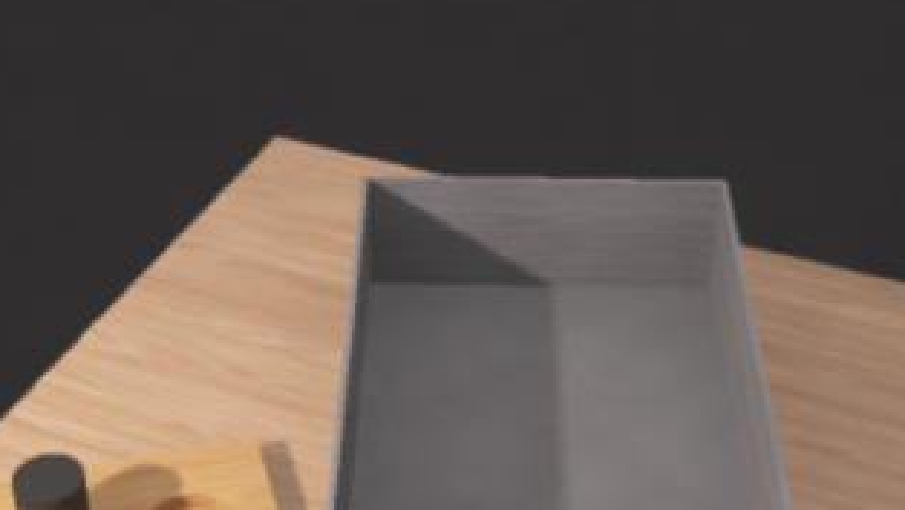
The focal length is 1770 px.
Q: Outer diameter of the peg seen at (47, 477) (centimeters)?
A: 3.6 centimetres.
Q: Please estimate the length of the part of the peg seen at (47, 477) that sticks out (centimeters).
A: 4.0 centimetres.
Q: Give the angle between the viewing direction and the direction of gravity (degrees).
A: 55°.
